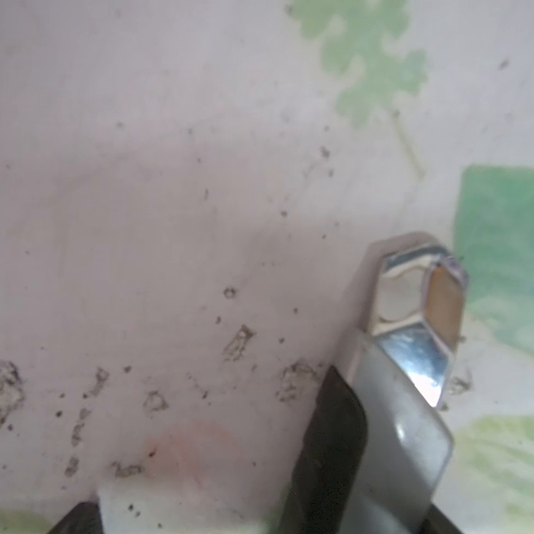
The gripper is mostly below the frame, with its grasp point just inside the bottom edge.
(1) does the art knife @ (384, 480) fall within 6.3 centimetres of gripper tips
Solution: yes
